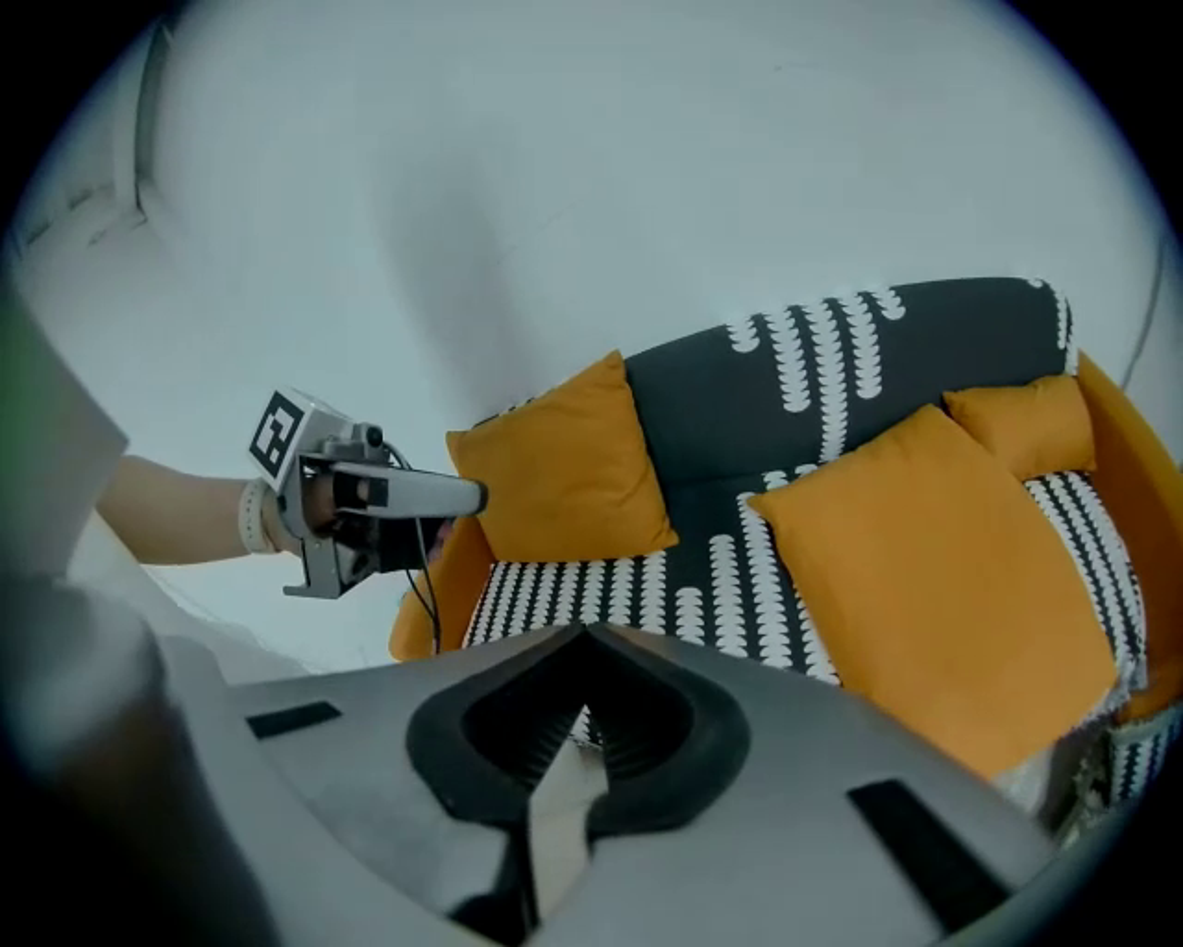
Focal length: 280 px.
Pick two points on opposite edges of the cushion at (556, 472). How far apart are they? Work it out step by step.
Physical size ≈ 33.7 cm
Edge pixels: (534, 399), (583, 558)
Size in the image = √((583 - 534)² + (558 - 399)²) = 166 px
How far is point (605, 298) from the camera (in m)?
0.47
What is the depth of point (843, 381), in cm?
35.5
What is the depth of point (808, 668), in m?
0.28
